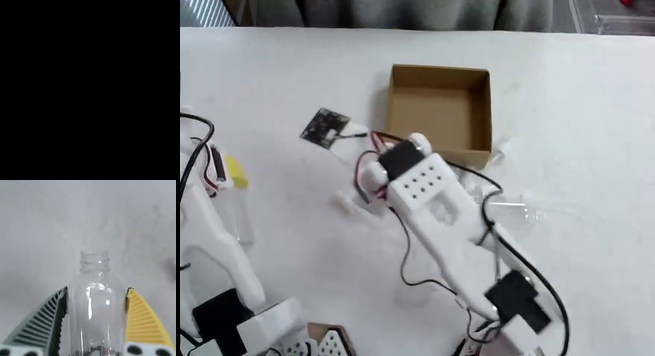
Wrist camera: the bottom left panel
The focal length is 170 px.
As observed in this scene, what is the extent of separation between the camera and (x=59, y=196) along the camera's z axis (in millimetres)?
232

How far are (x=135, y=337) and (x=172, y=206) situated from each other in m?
0.209

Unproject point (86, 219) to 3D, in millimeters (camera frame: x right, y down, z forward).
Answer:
(-2, -69, 236)

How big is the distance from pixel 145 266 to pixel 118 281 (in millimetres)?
46

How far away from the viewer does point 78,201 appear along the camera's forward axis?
23.2 cm

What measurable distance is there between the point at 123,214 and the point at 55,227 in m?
0.098

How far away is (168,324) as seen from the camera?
0.870 feet

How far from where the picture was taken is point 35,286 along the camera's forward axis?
0.847ft

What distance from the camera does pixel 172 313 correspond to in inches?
10.28

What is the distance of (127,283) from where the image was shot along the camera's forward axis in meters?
0.253

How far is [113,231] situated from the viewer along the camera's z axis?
0.781 ft

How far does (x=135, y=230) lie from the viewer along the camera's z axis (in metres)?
0.237

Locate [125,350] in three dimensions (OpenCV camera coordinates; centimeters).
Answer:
(1.7, 3.7, 7.5)

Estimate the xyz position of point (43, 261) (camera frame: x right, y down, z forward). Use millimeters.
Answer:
(-68, -10, 250)

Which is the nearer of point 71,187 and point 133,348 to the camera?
point 133,348

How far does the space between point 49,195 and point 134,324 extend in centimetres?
20.7

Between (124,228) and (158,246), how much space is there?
2.21 inches

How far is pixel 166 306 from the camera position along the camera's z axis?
10.19 inches

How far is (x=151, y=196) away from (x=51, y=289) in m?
0.198

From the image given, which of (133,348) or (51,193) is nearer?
(133,348)

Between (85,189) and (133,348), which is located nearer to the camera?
(133,348)
